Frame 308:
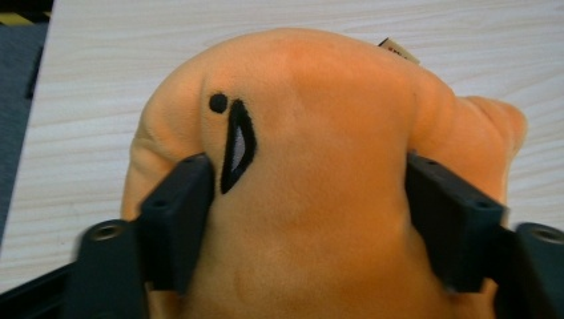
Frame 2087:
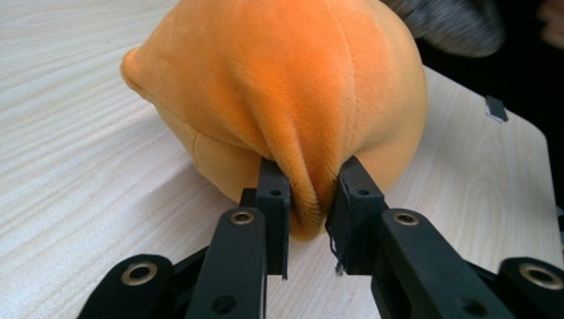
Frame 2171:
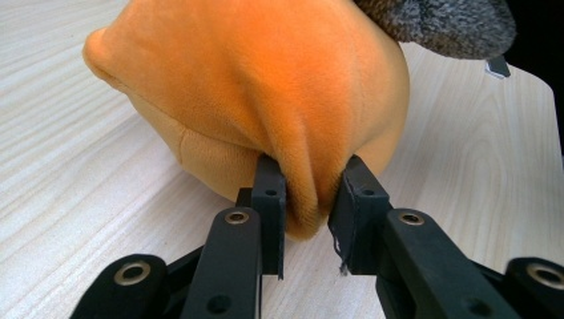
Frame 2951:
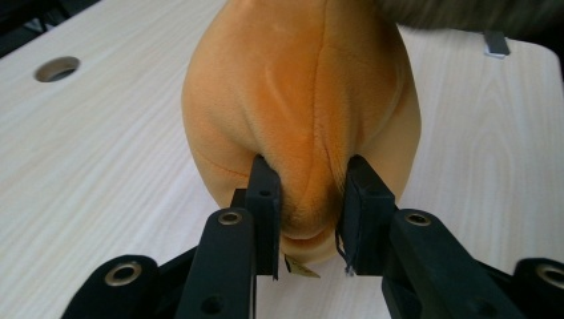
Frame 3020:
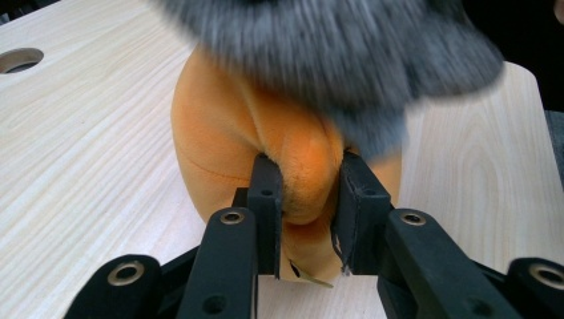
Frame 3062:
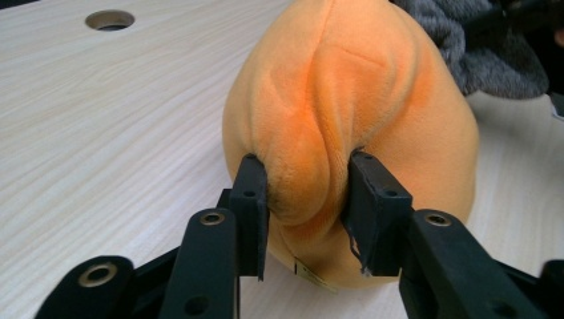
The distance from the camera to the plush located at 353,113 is 90 mm.
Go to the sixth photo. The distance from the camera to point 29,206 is 173 mm.
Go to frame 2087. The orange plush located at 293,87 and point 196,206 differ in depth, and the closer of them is the orange plush located at 293,87.
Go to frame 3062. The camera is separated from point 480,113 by 295 mm.
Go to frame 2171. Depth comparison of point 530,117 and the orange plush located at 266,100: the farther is point 530,117.
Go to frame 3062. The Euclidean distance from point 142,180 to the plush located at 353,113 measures 159 mm.
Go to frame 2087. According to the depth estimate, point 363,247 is 79 mm from the camera.
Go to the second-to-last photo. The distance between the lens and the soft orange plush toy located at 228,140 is 95 mm.
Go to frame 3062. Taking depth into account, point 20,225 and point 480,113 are 388 mm apart.
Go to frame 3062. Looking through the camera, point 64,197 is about 180 mm away.
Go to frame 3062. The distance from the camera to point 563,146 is 278 mm.
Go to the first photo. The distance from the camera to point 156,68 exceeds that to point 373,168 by 99 mm.
